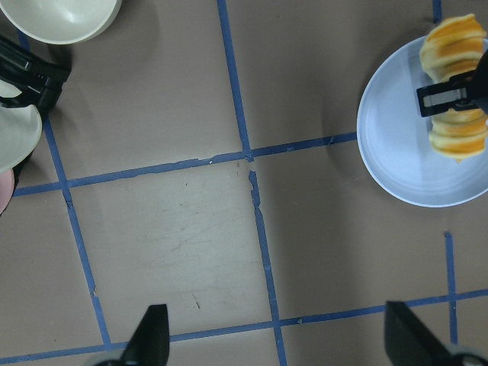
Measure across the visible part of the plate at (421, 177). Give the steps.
Physical span ≈ 18.8 cm
Opposite edges: (377, 70), (453, 205)
Apparent span = √((453 − 377)² + (205 − 70)²) = 155 px
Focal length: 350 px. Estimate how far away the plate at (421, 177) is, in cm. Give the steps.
Distance from the camera = focal length × physical span / apparent span = 350 × 18.8 / 155 = 42.5 cm
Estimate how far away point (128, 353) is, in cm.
11.2
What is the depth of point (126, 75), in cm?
42.7
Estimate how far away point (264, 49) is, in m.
0.42
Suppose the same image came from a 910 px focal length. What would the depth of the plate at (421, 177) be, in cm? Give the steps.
Distance from the camera = focal length × physical span / apparent span = 910 × 18.8 / 155 = 110.4 cm
